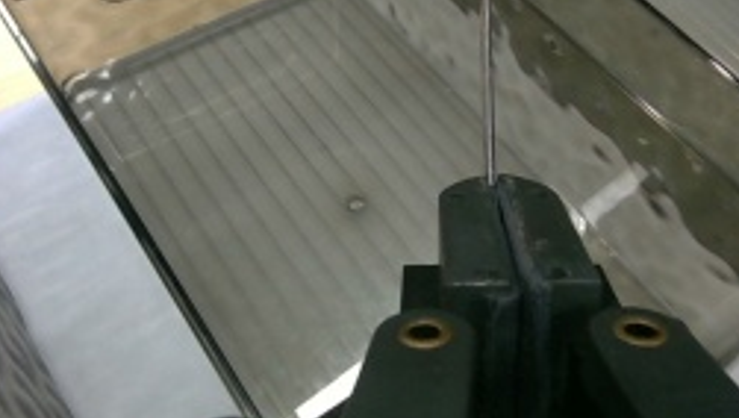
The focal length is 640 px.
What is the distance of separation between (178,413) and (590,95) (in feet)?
0.590

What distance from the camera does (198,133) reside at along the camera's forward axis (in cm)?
28.6

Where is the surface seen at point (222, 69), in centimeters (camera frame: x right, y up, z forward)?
(-6.8, 6.6, 30.6)

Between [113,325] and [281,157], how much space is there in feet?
0.301

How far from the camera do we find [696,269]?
8.54 inches

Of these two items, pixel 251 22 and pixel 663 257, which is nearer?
pixel 663 257

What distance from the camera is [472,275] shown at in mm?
83

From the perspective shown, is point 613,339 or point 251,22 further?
point 251,22

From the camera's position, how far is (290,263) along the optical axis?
254mm

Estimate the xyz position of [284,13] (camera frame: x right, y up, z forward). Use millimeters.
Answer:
(-42, 99, 325)

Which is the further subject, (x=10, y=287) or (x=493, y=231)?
(x=10, y=287)

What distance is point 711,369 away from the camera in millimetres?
62

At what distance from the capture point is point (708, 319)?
22.2 centimetres

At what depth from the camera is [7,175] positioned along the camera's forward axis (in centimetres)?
27.5

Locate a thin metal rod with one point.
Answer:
(487, 10)

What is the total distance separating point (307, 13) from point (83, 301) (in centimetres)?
17.0

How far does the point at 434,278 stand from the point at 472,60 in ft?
0.678

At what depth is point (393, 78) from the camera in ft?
0.996
